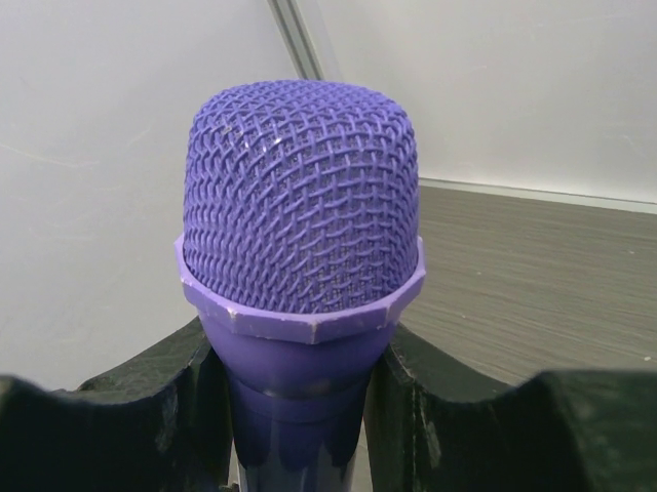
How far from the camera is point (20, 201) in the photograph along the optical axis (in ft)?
1.56

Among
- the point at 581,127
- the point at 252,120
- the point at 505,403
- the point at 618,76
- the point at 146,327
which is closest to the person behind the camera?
the point at 505,403

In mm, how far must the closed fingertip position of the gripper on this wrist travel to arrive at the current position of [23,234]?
477

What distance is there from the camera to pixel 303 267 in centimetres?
7.5

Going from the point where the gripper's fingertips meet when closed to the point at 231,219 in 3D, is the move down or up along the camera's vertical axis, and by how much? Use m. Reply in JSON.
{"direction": "up", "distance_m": 0.024}

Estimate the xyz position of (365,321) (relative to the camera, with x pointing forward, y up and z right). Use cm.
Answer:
(8.0, -1.4, 0.7)

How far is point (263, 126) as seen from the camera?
0.240 ft

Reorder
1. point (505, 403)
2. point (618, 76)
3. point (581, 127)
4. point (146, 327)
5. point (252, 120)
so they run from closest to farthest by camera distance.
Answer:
1. point (505, 403)
2. point (252, 120)
3. point (618, 76)
4. point (581, 127)
5. point (146, 327)

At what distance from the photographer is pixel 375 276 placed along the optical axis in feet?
0.26

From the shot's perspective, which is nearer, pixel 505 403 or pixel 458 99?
pixel 505 403

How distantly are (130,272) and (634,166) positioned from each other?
2.209 feet

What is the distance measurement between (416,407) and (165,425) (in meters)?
0.04

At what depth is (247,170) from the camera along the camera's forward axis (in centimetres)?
7.2

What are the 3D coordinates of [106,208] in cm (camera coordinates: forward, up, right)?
(55.0, 4.8, -28.3)

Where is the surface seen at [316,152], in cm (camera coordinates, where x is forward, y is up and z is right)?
(7.2, 1.5, -0.2)

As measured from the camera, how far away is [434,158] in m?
0.76

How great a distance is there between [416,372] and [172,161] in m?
0.59

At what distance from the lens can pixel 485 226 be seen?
660mm

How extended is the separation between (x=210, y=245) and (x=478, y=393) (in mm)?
51

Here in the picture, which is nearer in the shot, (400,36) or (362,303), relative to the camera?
(362,303)

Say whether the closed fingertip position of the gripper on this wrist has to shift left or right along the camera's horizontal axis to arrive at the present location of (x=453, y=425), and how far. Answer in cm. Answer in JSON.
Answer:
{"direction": "right", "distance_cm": 2.6}

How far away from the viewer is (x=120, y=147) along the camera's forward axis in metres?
0.55

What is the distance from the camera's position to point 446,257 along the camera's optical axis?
642mm

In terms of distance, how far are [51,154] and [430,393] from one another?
552 mm

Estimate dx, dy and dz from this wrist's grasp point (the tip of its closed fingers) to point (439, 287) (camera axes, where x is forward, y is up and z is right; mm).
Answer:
(458, -36, 160)

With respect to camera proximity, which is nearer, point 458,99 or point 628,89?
point 628,89

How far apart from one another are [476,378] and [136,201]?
579mm
